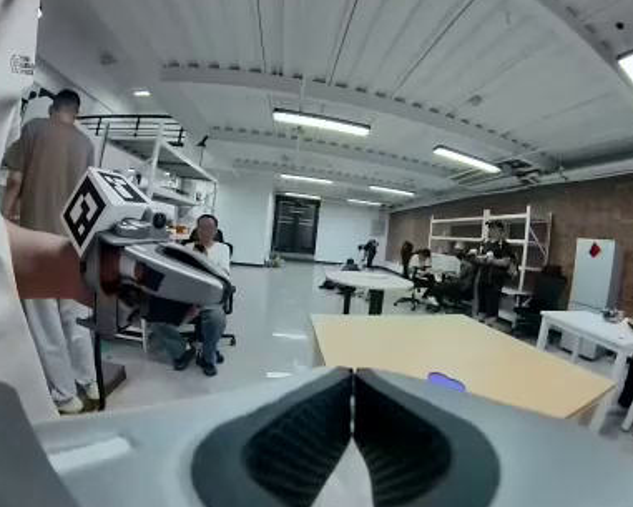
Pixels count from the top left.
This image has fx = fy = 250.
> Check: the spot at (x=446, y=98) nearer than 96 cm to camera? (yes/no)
no
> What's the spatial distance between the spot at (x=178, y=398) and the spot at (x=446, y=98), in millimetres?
roughly 3858 mm
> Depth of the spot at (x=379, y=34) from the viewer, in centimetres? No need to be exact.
roughly 166 cm
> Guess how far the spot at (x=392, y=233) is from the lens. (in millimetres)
roughly 6022 mm
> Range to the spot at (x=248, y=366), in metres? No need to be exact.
roughly 2.15 m
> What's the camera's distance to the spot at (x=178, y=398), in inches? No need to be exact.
roughly 62 in
